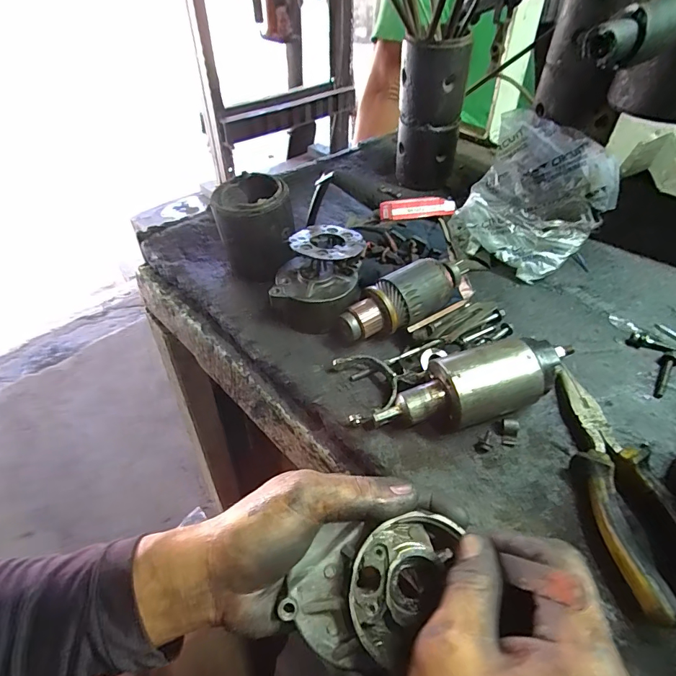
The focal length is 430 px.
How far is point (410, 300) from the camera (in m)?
0.379
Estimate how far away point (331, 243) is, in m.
0.399
